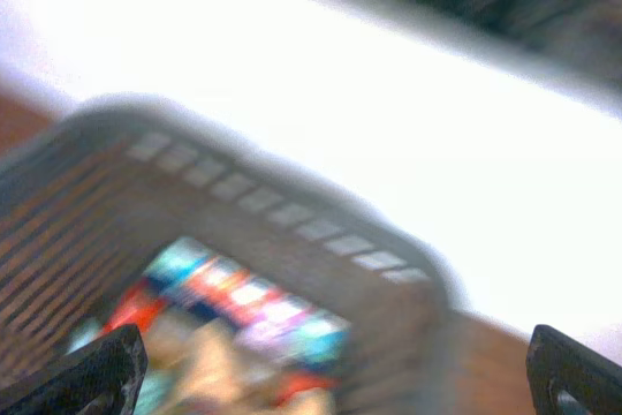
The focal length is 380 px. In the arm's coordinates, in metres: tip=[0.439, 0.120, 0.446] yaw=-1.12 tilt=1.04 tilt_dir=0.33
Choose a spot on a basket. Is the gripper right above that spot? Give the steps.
Basket: pixel (133, 179)
Spot straight below the gripper: below the picture
Gap right in the picture ≈ -0.189 m
Gap up in the picture ≈ 0.244 m
Picture right, in the arm's axes = (cos(yaw), sin(yaw)) = (cos(-1.12), sin(-1.12)) = (0.436, -0.900)
Picture up, in the arm's axes = (-sin(yaw), cos(yaw)) = (0.900, 0.436)
Move = gap right · picture right + gap up · picture up = -0.189 · (0.436, -0.900) + 0.244 · (0.900, 0.436) = (0.137, 0.276) m
Goal = tip + move = (0.439, 0.120) + (0.137, 0.276) = (0.576, 0.396) m
Length of the move = √(0.137² + 0.276²) = 0.308 m
Lined up (within 0.02 m)? 0.308 ≥ 0.02, so no
